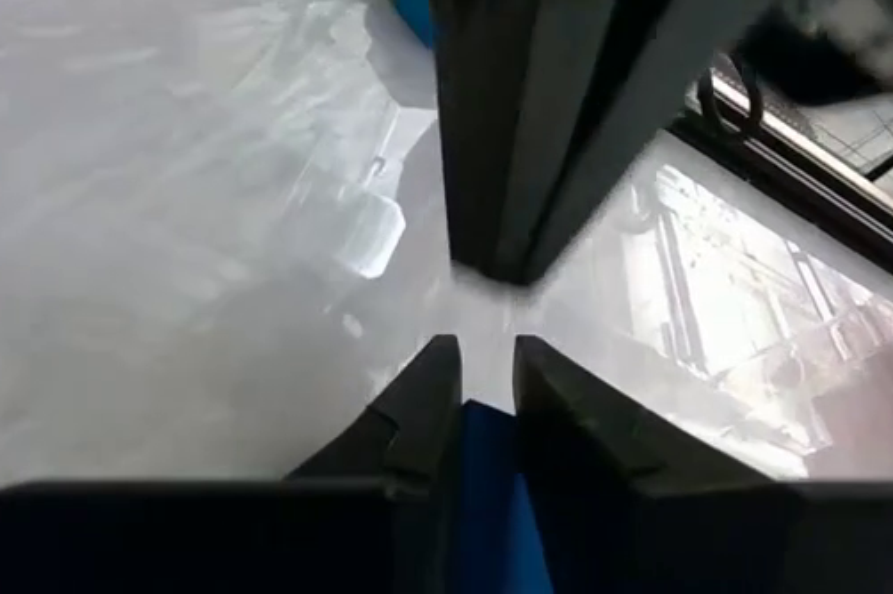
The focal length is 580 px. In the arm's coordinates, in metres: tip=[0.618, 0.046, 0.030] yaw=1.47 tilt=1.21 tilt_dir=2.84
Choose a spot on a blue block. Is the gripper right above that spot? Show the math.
Blue block: pixel (486, 470)
Where the gripper would land: (428, 428)
Error right in the picture ≈ -0.003 m
Error up in the picture ≈ -0.021 m
Picture right, in the arm's axes = (cos(yaw), sin(yaw)) = (cos(1.47), sin(1.47)) = (0.101, 0.995)
Picture up, in the arm's axes = (-sin(yaw), cos(yaw)) = (-0.995, 0.101)
Move = error right × picture right + error up × picture up = -0.003 × (0.101, 0.995) + (-0.021) × (-0.995, 0.101) = (0.021, -0.005) m
New position = tip + move = (0.618, 0.046) + (0.021, -0.005) = (0.639, 0.041) m
Distance to move = √(0.021² + (-0.005)²) = 0.022 m
Lined up (within 0.02 m)? 0.022 ≥ 0.02, so no
